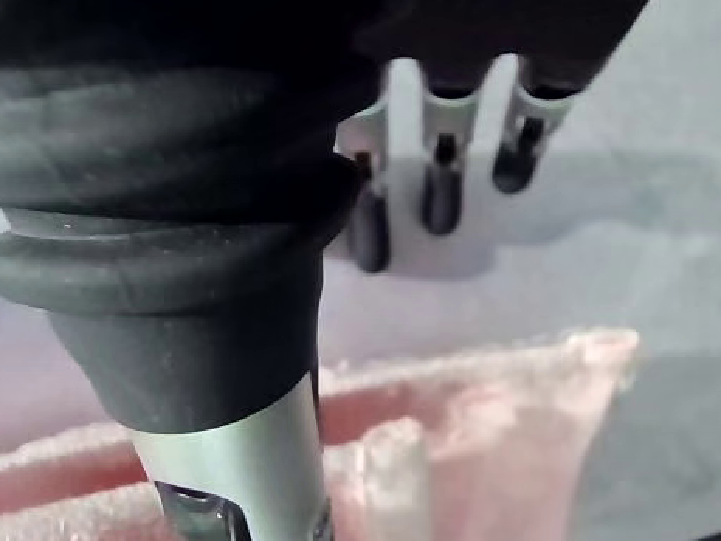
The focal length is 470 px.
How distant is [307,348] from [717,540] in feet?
1.517

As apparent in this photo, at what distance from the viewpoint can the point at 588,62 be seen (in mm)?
81

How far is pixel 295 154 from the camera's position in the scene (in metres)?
0.053

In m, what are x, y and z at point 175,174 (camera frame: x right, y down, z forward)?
(-0.018, -0.010, 0.048)

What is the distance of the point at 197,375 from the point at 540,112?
99 millimetres

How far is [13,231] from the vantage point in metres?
0.056

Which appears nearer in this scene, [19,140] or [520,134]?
[19,140]

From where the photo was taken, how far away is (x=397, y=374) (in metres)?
0.197

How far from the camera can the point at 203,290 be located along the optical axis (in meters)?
0.056

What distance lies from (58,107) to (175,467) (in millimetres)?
53

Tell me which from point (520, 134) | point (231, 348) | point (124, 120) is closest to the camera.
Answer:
point (124, 120)

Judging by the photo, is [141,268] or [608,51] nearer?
[141,268]

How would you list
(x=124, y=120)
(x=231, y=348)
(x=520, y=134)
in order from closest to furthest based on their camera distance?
(x=124, y=120), (x=231, y=348), (x=520, y=134)

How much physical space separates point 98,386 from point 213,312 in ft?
0.075

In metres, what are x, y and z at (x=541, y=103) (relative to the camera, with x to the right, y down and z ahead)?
(0.044, -0.041, 0.109)

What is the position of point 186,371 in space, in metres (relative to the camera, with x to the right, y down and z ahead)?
(-0.023, 0.013, 0.064)

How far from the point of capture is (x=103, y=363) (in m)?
0.064

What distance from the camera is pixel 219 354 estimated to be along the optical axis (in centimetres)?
6.4

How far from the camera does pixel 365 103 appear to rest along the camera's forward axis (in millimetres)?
59

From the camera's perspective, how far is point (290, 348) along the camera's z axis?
7.0cm

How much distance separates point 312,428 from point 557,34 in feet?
0.251

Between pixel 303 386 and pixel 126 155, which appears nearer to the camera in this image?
pixel 126 155

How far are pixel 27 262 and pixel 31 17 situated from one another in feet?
0.090
